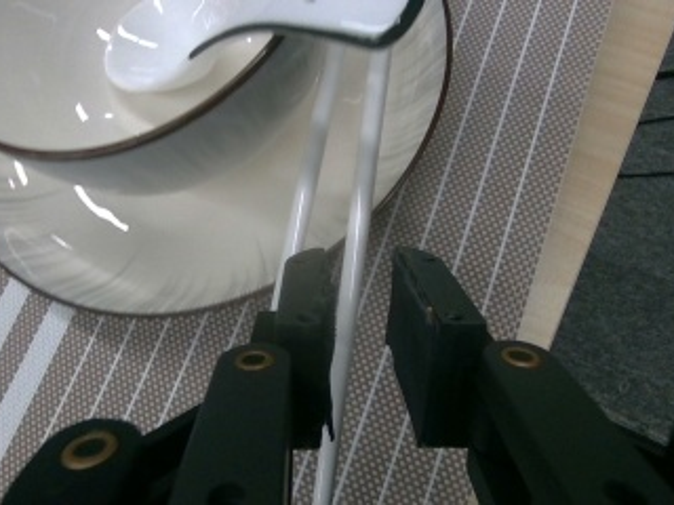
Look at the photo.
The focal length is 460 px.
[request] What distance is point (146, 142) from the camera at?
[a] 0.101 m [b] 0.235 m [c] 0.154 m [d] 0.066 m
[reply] [a]
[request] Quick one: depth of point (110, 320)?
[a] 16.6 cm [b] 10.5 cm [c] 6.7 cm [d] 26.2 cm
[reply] [a]
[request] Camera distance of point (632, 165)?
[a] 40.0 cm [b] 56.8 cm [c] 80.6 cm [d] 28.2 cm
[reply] [c]
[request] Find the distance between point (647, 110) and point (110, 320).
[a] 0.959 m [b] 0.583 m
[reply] [a]
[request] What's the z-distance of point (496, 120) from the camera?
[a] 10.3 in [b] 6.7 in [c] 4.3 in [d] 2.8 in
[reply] [b]
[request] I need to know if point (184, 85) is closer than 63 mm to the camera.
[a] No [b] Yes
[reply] [a]
